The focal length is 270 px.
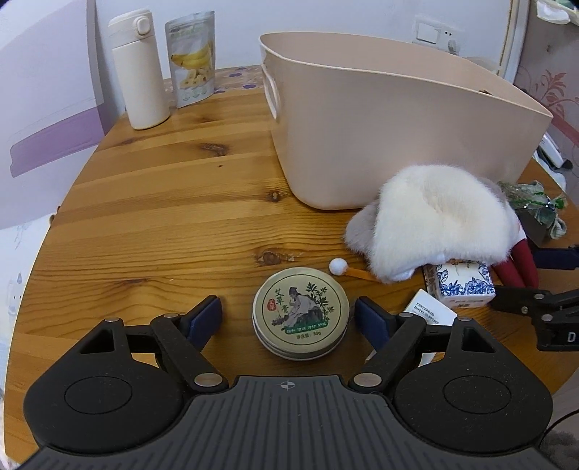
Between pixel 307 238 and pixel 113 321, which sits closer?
pixel 113 321

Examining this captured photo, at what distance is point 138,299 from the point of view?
6.52 inches

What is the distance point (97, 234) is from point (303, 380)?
23.3 cm

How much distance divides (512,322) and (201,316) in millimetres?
217

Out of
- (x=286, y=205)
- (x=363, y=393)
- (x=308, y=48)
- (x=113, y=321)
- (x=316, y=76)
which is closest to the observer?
(x=363, y=393)

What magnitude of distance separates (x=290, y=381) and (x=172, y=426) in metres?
0.031

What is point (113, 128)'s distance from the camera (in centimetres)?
35.3

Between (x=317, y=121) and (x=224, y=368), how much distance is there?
15.4 cm

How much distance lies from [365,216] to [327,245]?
3.8 cm

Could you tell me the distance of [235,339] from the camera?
151 mm

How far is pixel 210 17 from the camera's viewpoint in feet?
1.070

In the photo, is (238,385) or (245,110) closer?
(238,385)

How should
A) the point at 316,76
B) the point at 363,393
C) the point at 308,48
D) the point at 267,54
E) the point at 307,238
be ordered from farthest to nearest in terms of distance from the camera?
the point at 308,48 → the point at 307,238 → the point at 267,54 → the point at 316,76 → the point at 363,393

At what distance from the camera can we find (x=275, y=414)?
1.94 inches

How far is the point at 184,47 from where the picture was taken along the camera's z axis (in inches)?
12.42

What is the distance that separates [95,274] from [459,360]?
236 mm

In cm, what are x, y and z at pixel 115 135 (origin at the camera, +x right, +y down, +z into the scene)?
(-26.9, -16.0, 33.7)

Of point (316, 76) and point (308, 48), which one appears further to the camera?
point (308, 48)

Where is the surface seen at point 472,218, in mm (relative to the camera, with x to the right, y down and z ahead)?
(104, -10, 126)

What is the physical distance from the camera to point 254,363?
0.465 ft

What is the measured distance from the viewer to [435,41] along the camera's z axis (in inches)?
20.65

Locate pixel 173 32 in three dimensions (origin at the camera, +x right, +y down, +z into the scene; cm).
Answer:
(-16.6, -29.6, 28.1)

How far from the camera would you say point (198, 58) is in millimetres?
347
